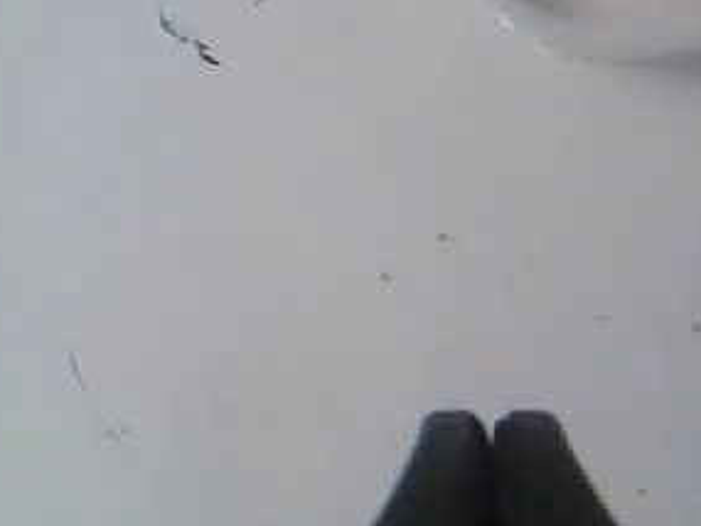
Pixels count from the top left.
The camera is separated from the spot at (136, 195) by 24 cm.
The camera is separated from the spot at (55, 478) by 25 cm.
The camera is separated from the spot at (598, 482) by 24 cm.
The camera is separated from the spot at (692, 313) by 23 cm.
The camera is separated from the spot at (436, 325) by 24 cm.
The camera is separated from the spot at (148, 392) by 25 cm.
